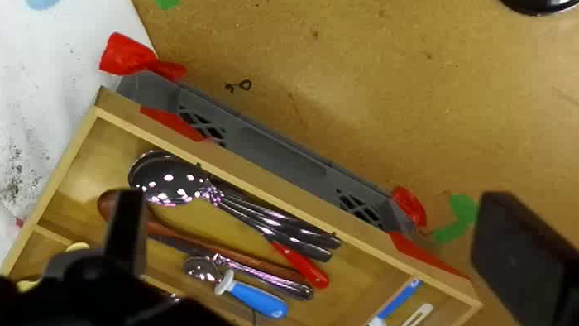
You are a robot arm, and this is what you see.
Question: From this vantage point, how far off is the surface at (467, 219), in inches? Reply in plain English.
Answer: The z-distance from the camera to the surface at (467, 219) is 31.6 in.

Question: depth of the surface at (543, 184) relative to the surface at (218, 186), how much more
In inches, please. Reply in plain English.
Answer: Seen from the camera, the surface at (543, 184) lies further off than the surface at (218, 186) by about 8.7 in.

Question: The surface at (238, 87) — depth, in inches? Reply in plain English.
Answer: Relative to the camera, the surface at (238, 87) sits at a depth of 27.0 in.

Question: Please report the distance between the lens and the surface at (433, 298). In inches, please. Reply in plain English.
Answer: Looking through the camera, the surface at (433, 298) is about 25.0 in away.

